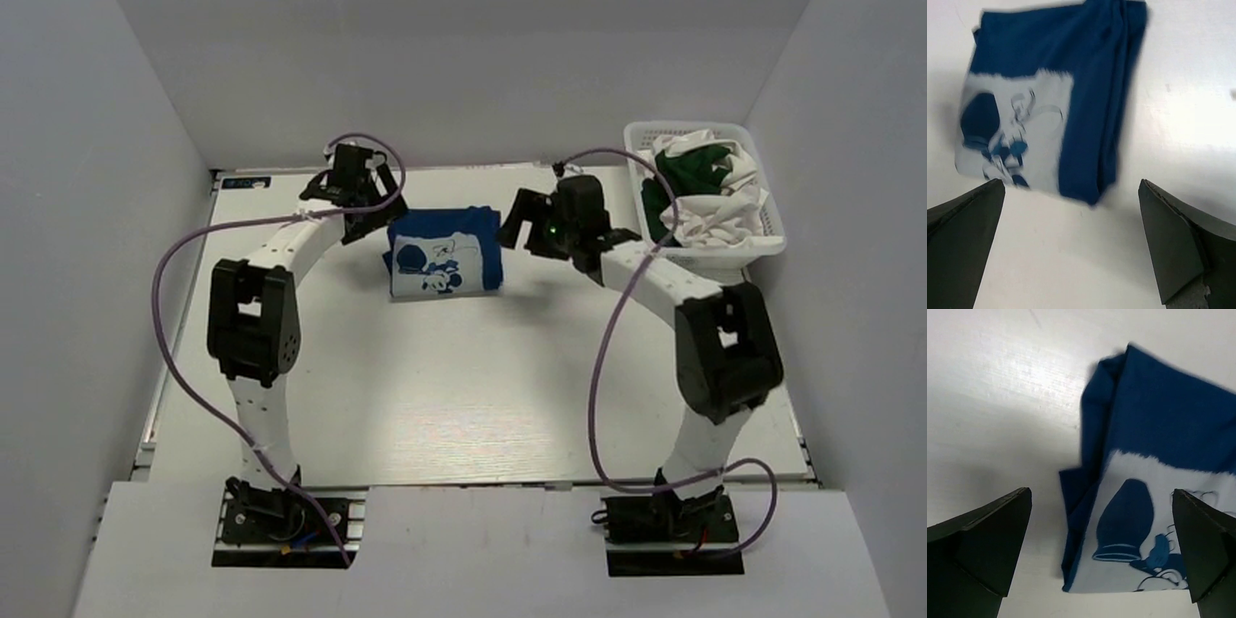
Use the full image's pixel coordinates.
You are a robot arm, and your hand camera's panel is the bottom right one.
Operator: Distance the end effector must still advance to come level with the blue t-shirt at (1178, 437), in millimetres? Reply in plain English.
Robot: The along-axis distance from the fingertips to the blue t-shirt at (1178, 437) works out to 86mm.
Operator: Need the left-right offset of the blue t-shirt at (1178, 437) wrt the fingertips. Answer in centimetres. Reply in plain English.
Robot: The horizontal offset in the image from the tool tip to the blue t-shirt at (1178, 437) is 6.9cm right.
